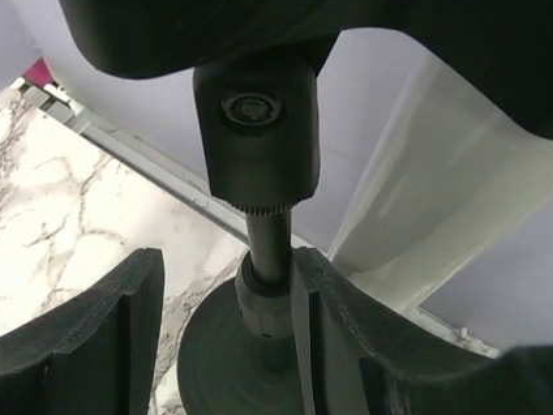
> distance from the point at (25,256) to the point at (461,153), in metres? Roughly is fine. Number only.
0.31
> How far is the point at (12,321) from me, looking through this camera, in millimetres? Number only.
302
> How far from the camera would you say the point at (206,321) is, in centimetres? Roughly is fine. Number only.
29
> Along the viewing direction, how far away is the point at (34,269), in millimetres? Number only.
318
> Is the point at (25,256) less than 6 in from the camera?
no
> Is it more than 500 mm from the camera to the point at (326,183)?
no
